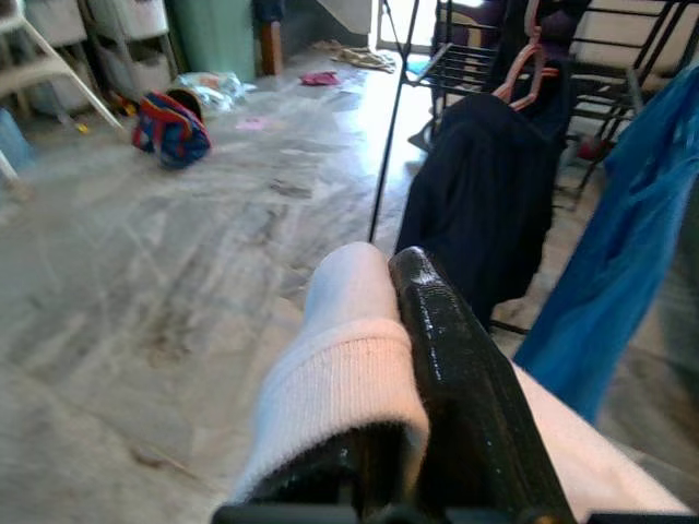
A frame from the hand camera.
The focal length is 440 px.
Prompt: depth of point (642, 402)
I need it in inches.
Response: About 39.8 inches

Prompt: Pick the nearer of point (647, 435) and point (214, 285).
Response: Point (647, 435)

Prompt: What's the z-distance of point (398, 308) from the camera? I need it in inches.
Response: About 2.8 inches

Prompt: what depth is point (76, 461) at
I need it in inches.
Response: About 35.8 inches

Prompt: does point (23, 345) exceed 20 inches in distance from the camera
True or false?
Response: True

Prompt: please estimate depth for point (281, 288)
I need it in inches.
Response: About 50.4 inches

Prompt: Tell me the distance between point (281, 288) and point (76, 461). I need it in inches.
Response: About 24.3 inches

